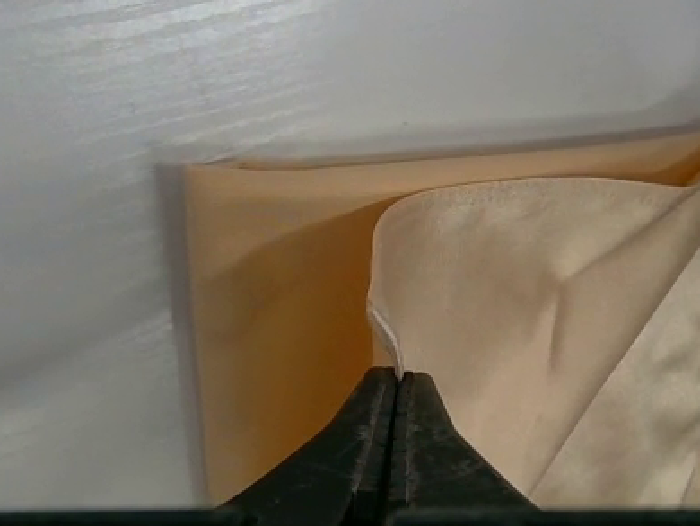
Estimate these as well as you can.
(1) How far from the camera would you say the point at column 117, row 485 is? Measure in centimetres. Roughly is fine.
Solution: 18 centimetres
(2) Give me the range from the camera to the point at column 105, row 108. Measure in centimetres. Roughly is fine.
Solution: 15 centimetres
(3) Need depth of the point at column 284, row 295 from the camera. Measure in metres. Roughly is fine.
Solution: 0.18 metres
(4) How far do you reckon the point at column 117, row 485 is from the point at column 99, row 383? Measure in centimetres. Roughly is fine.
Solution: 3 centimetres
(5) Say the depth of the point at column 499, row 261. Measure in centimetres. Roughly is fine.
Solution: 22 centimetres
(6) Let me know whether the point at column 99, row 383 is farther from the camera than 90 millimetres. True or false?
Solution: true
